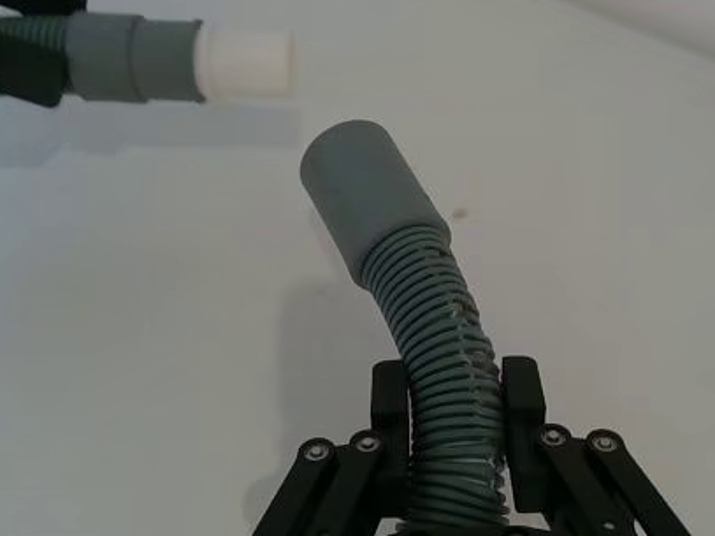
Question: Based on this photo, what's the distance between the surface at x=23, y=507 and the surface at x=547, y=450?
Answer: 13.7cm

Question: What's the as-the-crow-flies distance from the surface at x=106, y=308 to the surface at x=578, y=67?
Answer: 19.5cm

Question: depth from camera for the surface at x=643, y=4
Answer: 29.8cm

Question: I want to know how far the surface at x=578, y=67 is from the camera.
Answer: 27.1cm

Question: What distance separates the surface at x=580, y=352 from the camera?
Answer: 20.3cm

